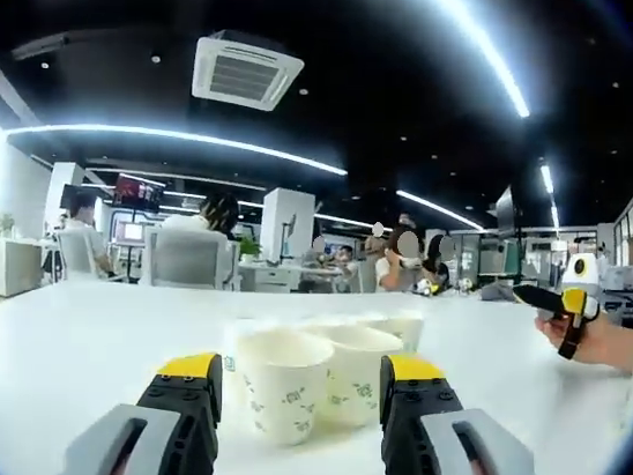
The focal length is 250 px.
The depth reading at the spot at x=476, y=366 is 11 inches.
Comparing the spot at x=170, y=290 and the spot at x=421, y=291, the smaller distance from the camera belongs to the spot at x=170, y=290.
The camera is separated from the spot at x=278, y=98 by 88 inches.
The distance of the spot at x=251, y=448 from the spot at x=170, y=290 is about 29 inches.
